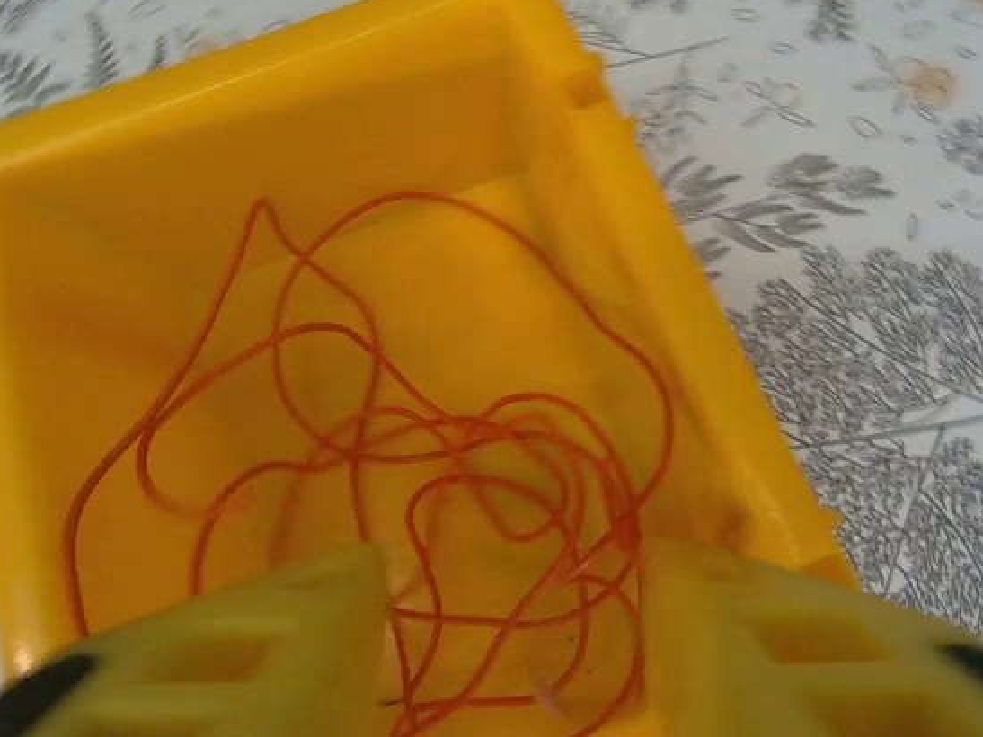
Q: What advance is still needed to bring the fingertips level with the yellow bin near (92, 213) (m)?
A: 0.064 m from the fingertips.
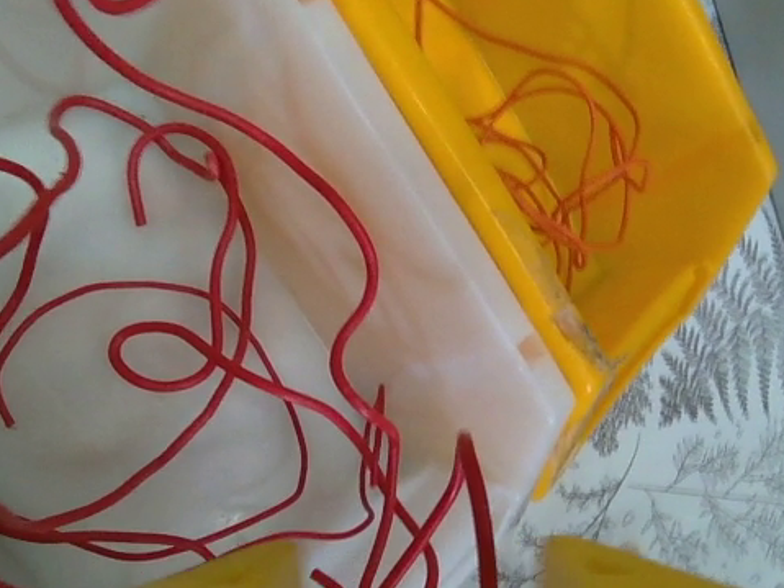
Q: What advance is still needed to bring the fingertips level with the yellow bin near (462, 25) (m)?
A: 0.200 m from the fingertips.
